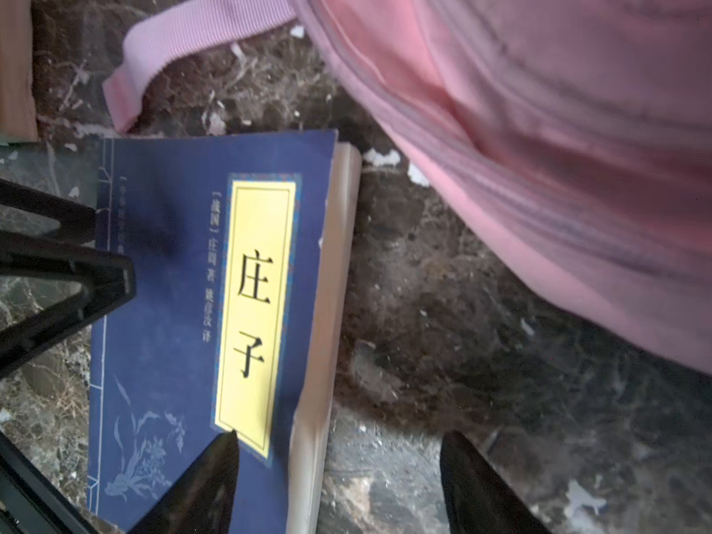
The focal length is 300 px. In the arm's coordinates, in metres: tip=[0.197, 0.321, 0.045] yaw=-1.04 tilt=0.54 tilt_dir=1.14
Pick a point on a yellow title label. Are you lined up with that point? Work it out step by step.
Yellow title label: pixel (258, 312)
Where the gripper would land: (359, 402)
Gap right in the picture ≈ -0.031 m
Gap up in the picture ≈ 0.038 m
Picture right, in the arm's axes = (cos(yaw), sin(yaw)) = (cos(-1.04), sin(-1.04)) = (0.506, -0.862)
Picture up, in the arm's axes = (-sin(yaw), cos(yaw)) = (0.862, 0.506)
Move = gap right × picture right + gap up × picture up = -0.031 × (0.506, -0.862) + 0.038 × (0.862, 0.506) = (0.017, 0.046) m
New position = tip + move = (0.197, 0.321) + (0.017, 0.046) = (0.214, 0.367) m
Distance to move = √(0.017² + 0.046²) = 0.049 m
Lined up (within 0.02 m)? 0.049 ≥ 0.02, so no
